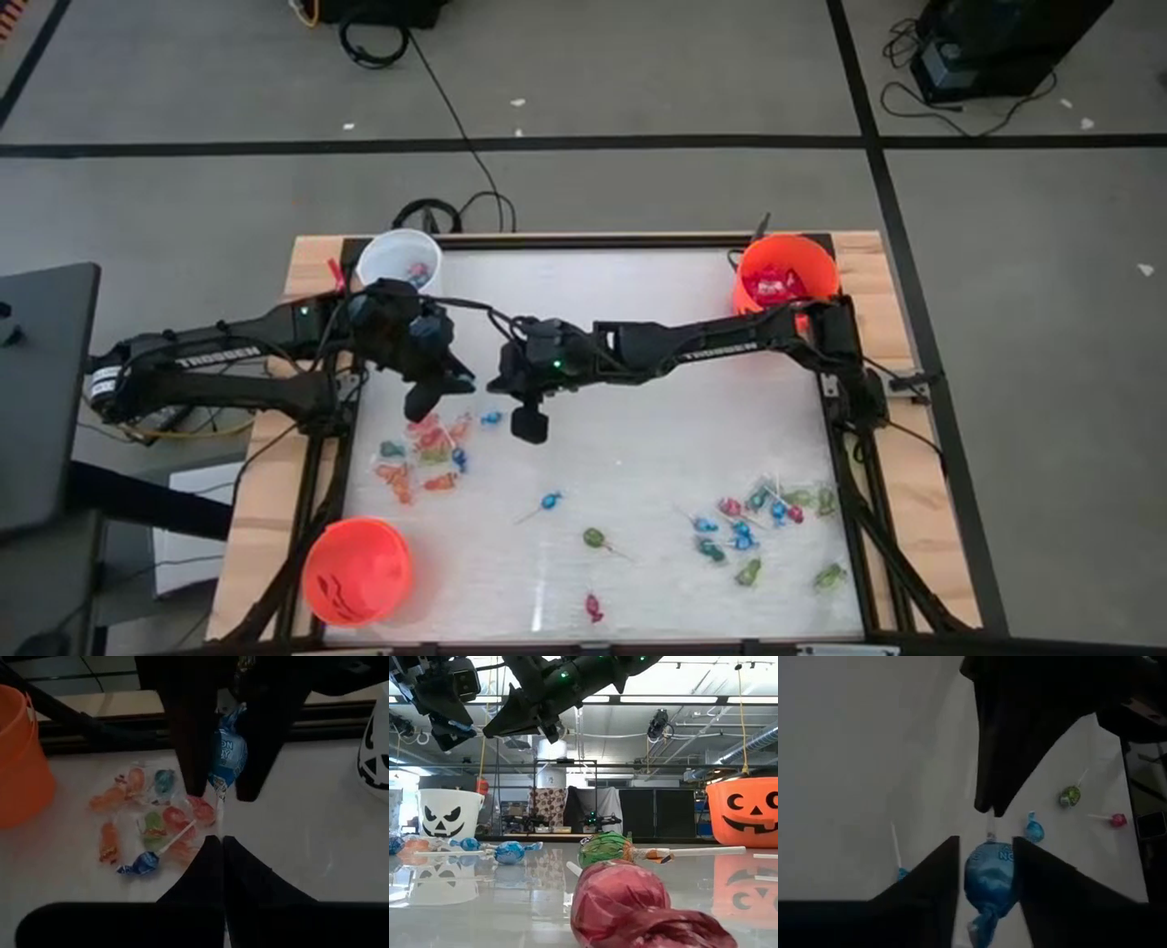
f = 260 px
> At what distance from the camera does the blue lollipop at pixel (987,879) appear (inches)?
about 3.6 in
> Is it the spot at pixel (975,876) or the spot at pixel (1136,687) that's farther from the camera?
the spot at pixel (1136,687)
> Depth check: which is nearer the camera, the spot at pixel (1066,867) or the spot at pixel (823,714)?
the spot at pixel (1066,867)
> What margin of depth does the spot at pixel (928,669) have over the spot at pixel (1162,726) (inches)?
about 9.6 in
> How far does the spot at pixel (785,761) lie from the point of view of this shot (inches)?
about 9.9 in
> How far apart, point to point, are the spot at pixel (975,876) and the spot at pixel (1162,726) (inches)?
about 5.5 in
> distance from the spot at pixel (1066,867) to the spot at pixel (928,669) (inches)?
about 15.6 in
